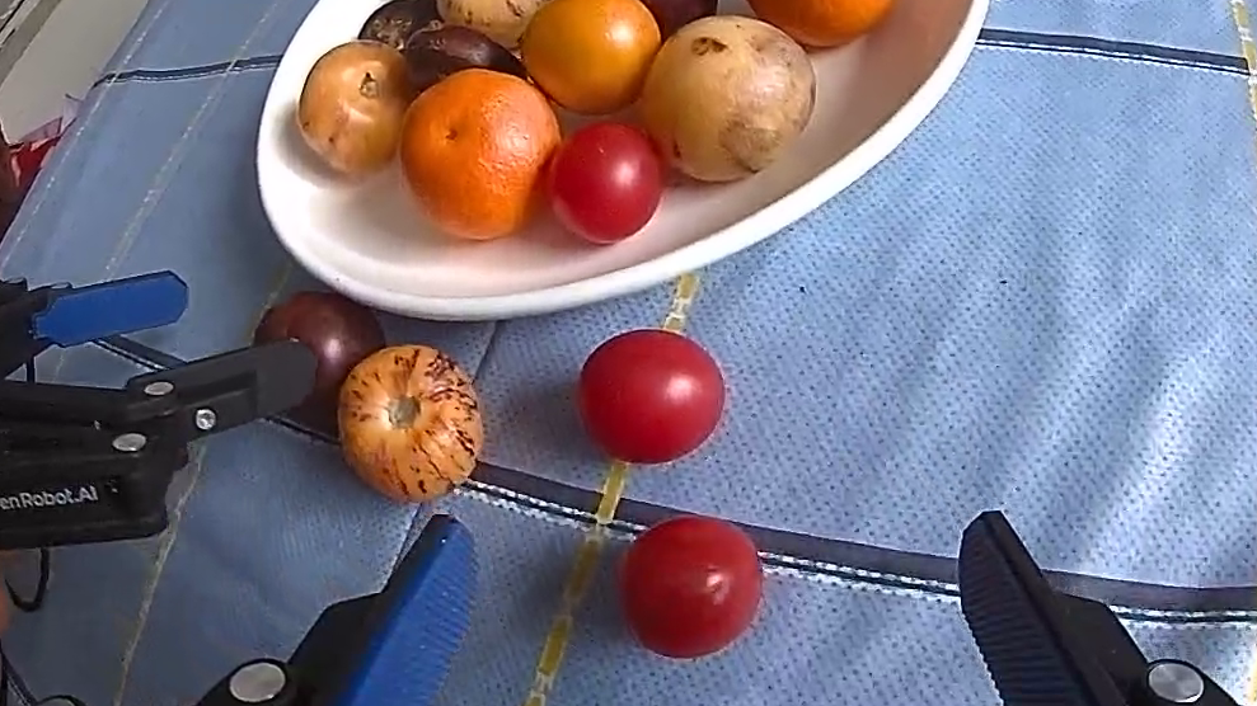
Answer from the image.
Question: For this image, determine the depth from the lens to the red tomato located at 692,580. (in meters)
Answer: about 0.146 meters

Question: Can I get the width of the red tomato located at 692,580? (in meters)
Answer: about 0.028 meters

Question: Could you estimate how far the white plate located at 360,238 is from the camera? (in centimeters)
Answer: about 22.6 centimeters

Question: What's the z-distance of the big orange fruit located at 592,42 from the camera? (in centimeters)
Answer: about 19.8 centimeters

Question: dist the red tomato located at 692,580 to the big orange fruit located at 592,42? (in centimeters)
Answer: about 13.8 centimeters

